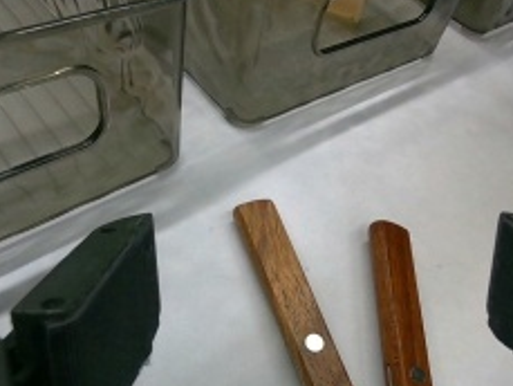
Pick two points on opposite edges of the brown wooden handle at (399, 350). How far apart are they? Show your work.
True span ≈ 1.4 cm
Endpoints: (384, 352), (424, 348)
Apparent span = √((424 - 384)² + (352 - 348)²) = 40 px
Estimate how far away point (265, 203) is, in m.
0.185
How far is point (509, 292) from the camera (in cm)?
9.2
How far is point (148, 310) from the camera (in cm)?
9.0
